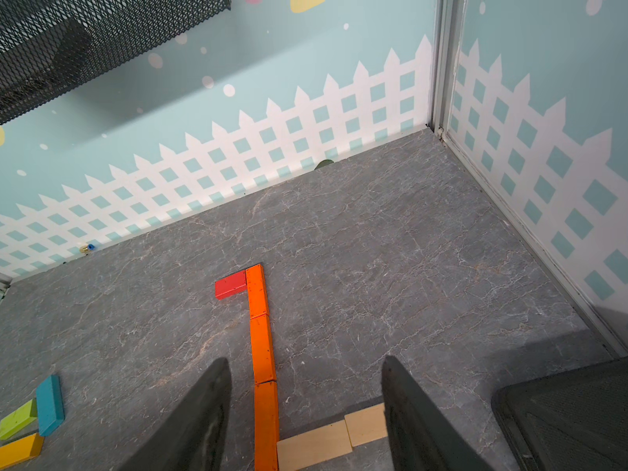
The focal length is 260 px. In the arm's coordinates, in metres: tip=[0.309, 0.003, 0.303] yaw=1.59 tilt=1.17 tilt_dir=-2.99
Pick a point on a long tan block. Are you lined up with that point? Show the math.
Long tan block: at (366, 422)
Spot straight below the gripper: (376, 435)
Offset right in the image: about -0.010 m
Offset up in the image: about 0.012 m
Image right, in the arm's axes = (cos(yaw), sin(yaw)) = (cos(1.59), sin(1.59)) = (-0.019, 1.000)
Image up, in the arm's axes = (-sin(yaw), cos(yaw)) = (-1.000, -0.019)
Move = offset right * image right + offset up * image up = -0.010 * (-0.019, 1.000) + 0.012 * (-1.000, -0.019) = (-0.012, -0.010) m
New position = tip + move = (0.309, 0.003) + (-0.012, -0.010) = (0.297, -0.007) m
Length of the move = sqrt((-0.012)^2 + (-0.010)^2) = 0.016 m
Lined up (within 0.02 m)? 0.016 < 0.02, so yes
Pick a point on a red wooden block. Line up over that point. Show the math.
Red wooden block: at (230, 285)
Spot straight below the gripper: (376, 435)
Offset right in the image: about -0.228 m
Offset up in the image: about 0.206 m
Image right, in the arm's axes = (cos(yaw), sin(yaw)) = (cos(1.59), sin(1.59)) = (-0.019, 1.000)
Image up, in the arm's axes = (-sin(yaw), cos(yaw)) = (-1.000, -0.019)
Move = offset right * image right + offset up * image up = -0.228 * (-0.019, 1.000) + 0.206 * (-1.000, -0.019) = (-0.202, -0.232) m
New position = tip + move = (0.309, 0.003) + (-0.202, -0.232) = (0.107, -0.229) m
Length of the move = sqrt((-0.202)^2 + (-0.232)^2) = 0.308 m
Lined up before the move (within 0.02 m)? 0.308 >= 0.02, so no
